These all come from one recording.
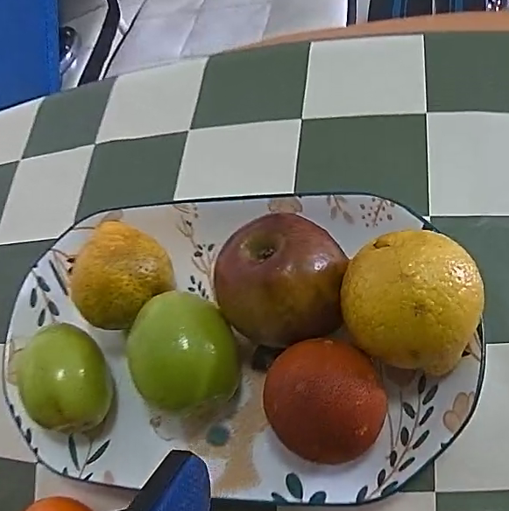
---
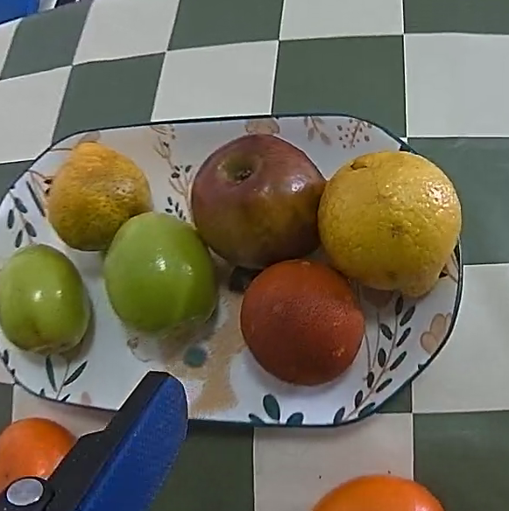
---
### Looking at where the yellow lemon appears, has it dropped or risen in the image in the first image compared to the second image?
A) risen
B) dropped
B

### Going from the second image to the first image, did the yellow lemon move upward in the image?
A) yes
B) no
B

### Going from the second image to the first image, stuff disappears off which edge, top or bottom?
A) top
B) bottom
B

